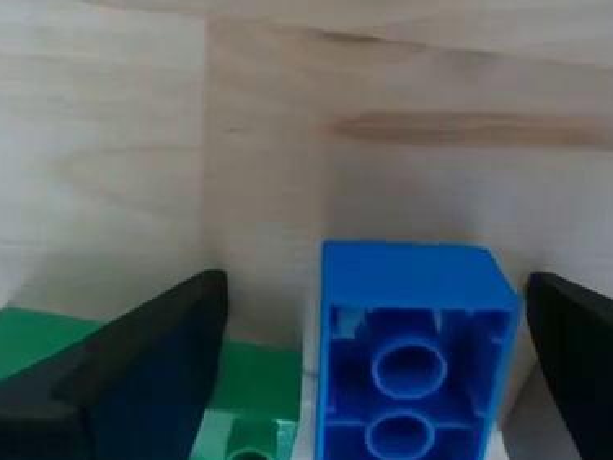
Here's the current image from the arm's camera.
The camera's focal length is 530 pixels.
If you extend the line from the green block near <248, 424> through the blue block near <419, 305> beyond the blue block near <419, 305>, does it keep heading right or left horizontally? Right
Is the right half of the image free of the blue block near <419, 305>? No
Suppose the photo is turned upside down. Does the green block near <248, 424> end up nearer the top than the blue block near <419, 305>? Yes
